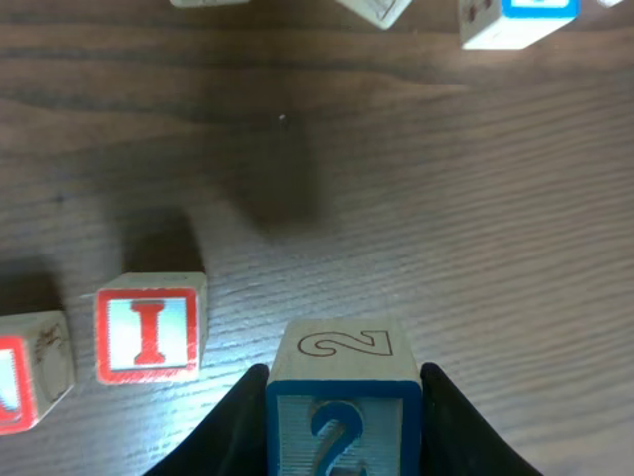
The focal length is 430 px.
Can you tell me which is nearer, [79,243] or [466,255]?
[79,243]

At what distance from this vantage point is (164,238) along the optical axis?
0.533ft

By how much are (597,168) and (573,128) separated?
0.022 m

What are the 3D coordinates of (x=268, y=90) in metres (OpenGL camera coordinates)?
(-0.018, 0.056, -0.165)

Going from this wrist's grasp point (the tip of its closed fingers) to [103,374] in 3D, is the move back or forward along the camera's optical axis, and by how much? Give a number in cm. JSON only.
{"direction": "forward", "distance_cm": 3.9}

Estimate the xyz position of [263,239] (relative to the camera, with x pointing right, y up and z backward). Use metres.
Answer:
(-0.021, -0.001, -0.168)

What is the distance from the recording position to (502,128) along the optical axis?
182 millimetres

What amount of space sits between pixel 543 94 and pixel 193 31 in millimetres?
148

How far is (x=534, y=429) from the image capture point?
19.5 centimetres

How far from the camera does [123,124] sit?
0.516 feet

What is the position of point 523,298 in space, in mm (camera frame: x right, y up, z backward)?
(93, -27, -189)

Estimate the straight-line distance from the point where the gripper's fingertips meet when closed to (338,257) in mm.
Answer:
83

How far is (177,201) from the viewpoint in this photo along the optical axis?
0.162 meters

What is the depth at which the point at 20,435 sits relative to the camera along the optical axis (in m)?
0.159

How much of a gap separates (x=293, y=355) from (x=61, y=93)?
132 mm

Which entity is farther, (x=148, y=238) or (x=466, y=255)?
(x=466, y=255)

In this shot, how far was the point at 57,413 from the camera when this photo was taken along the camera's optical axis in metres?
0.161

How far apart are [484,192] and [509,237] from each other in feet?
0.077

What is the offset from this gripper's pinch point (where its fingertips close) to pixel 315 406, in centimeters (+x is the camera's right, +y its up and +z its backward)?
(-0.4, 0.5, 2.0)

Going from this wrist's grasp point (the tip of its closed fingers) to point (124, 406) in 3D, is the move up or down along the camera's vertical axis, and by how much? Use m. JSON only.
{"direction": "down", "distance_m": 0.030}

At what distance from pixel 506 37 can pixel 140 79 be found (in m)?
0.141

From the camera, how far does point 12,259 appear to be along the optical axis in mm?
155

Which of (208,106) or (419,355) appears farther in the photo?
(419,355)

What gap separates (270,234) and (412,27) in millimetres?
102

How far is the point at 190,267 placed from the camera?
16.5cm
